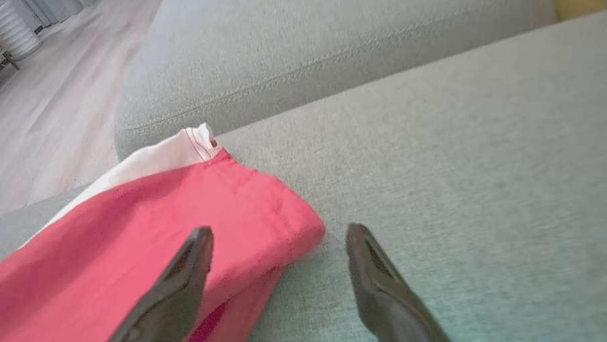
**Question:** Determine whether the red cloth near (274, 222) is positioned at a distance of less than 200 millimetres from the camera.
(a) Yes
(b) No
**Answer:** a

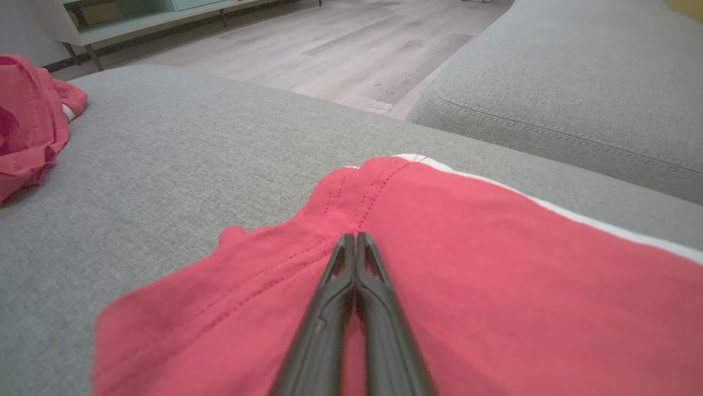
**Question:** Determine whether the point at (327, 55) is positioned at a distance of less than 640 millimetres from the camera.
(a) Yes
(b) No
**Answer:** b

